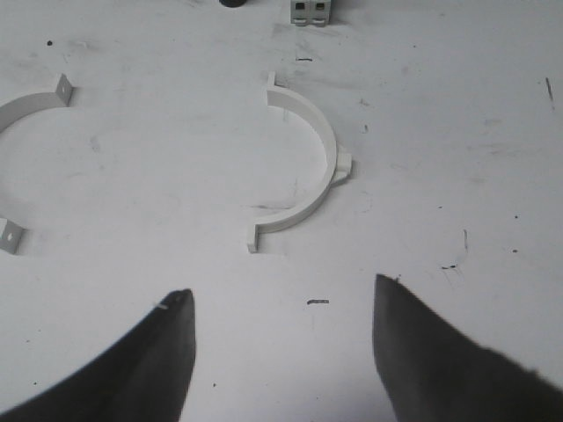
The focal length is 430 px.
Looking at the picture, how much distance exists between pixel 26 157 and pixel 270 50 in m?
0.225

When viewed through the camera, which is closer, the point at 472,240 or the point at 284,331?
the point at 284,331

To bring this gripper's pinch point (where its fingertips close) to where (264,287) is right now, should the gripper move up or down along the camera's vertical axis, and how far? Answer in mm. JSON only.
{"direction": "down", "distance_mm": 30}

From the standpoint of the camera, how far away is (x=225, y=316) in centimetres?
30.2

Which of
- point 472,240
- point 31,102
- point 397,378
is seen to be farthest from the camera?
point 31,102

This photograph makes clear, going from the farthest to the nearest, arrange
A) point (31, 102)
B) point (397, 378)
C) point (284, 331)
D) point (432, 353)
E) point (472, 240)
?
1. point (31, 102)
2. point (472, 240)
3. point (284, 331)
4. point (397, 378)
5. point (432, 353)

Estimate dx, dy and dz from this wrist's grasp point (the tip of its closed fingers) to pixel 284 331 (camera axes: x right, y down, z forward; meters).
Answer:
(0.001, 0.057, 0.181)

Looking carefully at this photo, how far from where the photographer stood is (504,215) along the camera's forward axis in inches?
12.92

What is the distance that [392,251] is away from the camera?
0.319 m

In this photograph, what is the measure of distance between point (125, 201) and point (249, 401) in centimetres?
17.3

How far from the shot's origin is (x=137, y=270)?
317 millimetres

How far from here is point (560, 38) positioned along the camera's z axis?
396mm

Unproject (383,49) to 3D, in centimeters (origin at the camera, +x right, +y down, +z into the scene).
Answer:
(9.5, -13.7, 39.4)

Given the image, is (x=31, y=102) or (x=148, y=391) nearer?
(x=148, y=391)

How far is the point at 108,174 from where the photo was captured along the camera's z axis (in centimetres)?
34.7

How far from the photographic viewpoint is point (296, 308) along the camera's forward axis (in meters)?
0.304

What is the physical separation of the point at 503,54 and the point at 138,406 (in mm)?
420

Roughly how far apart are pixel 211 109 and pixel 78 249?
154 millimetres

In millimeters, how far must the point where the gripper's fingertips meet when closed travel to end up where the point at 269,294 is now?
195

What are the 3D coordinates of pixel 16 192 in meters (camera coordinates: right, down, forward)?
(-0.205, -0.006, 0.341)

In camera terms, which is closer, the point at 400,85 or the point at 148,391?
the point at 148,391

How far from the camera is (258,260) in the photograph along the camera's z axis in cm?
31.8

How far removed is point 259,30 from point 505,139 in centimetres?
23.5

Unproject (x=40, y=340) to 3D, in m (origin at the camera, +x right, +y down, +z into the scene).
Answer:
(-0.162, 0.095, 0.298)

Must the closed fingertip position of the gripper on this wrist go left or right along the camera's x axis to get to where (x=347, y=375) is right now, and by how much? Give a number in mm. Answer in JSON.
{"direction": "right", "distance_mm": 42}

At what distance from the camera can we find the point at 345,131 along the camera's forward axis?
0.362 metres

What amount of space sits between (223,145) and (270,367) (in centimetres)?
17.5
